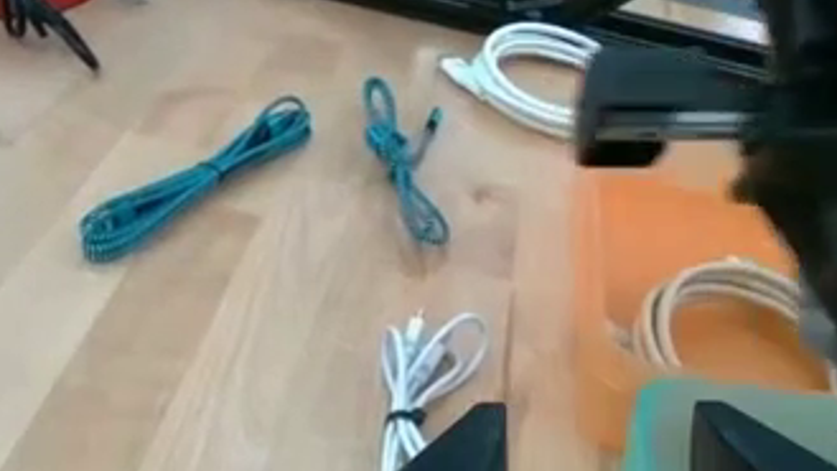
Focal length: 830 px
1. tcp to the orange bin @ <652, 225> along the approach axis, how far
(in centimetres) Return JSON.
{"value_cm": 42.3}
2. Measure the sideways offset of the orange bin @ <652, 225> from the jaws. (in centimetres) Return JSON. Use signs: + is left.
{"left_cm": -7.4}
